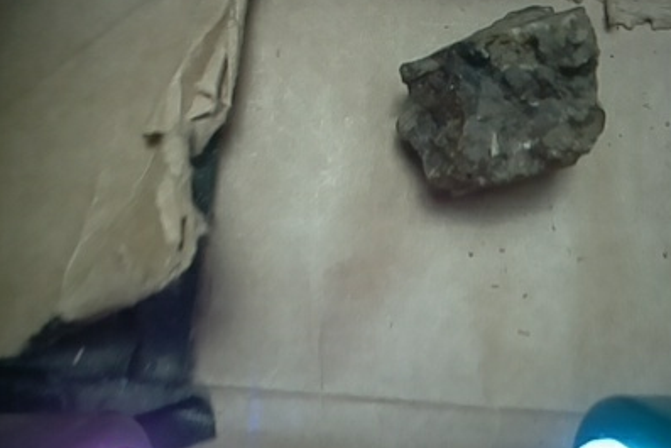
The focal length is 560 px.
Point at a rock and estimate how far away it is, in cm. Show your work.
Position in the image: (504, 110)
Edge pixels: (399, 134), (595, 71)
Size in pixels = √((595 - 399)² + (134 - 71)²) = 206 px
Real size ≈ 3.6 cm
Distance from the camera = focal length · real size / size in pixels = 560 · 3.6 / 206 = 9.8 cm
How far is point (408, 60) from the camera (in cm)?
11.6
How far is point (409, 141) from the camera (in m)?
0.106
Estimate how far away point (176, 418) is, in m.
0.103
